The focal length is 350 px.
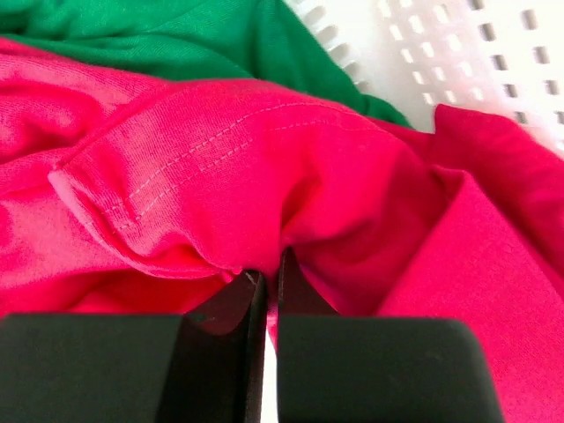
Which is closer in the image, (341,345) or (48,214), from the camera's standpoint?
(341,345)

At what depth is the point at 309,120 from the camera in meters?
0.117

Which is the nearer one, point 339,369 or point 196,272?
point 339,369

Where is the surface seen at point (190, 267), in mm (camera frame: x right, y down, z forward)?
(-34, 20, 119)

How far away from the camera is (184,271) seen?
0.393 feet

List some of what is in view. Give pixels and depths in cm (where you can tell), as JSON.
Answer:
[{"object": "crimson t-shirt", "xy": [264, 176], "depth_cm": 11.5}, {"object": "white basket", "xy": [458, 53]}, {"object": "green t-shirt", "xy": [176, 35], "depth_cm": 14.2}]

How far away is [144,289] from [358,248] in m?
0.087

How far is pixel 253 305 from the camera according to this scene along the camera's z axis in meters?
0.087

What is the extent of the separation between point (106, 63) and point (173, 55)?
0.085 feet

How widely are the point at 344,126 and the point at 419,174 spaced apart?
0.041 m

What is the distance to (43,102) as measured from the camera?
0.124 m

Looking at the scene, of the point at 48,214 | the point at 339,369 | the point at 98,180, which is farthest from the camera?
the point at 48,214

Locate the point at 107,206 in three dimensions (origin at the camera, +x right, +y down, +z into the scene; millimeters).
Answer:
(-57, -1, 107)

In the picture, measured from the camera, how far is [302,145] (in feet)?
0.391

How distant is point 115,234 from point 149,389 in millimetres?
92

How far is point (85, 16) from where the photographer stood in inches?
5.41

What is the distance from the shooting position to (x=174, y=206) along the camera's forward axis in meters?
0.106

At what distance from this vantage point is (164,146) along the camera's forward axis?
0.346 feet
